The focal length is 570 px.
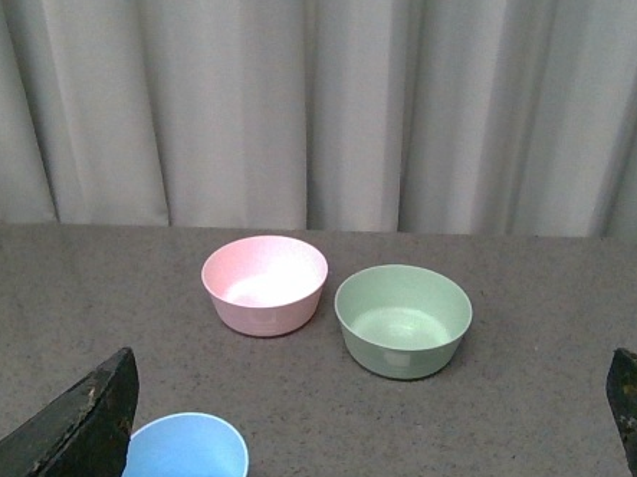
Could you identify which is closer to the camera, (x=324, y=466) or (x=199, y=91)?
(x=324, y=466)

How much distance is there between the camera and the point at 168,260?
64.1 centimetres

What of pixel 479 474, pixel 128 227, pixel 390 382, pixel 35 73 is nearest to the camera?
pixel 479 474

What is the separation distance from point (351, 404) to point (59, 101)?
46.2 cm

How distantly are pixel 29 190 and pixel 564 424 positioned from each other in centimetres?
62.7

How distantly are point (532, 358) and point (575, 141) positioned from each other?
0.283m

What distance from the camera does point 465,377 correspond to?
48.7 cm

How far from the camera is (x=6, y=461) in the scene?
2.77 inches

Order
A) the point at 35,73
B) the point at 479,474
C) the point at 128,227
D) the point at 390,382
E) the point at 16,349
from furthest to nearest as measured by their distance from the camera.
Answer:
the point at 128,227 → the point at 35,73 → the point at 16,349 → the point at 390,382 → the point at 479,474

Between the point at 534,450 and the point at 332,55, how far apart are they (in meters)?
0.424

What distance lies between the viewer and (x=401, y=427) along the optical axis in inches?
17.35

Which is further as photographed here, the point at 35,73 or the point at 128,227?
the point at 128,227

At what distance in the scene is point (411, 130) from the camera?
2.193ft

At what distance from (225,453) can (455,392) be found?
0.209 m

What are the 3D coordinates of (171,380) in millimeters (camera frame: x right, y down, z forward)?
(-124, 120, 484)

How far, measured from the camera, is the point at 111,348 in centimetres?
51.7

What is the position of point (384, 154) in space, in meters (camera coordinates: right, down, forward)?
(0.075, -0.096, 0.652)

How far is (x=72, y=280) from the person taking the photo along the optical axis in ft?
1.994

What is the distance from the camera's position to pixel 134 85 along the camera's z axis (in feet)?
2.018

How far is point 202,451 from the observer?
358 mm

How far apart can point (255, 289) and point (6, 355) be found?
0.236 m

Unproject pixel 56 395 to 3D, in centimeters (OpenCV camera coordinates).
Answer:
(-21.6, 13.0, 46.8)

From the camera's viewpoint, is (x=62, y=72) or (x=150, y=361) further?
(x=62, y=72)
